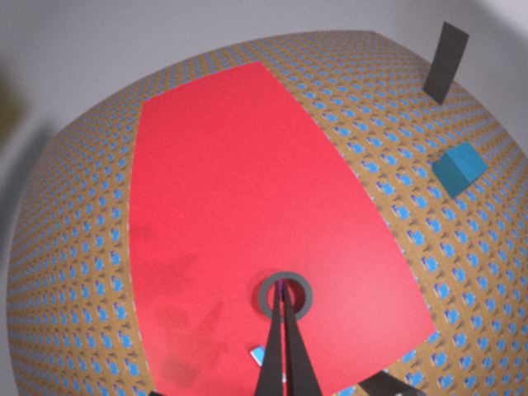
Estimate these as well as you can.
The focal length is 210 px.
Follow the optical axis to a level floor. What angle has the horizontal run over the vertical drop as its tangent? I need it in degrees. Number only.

31

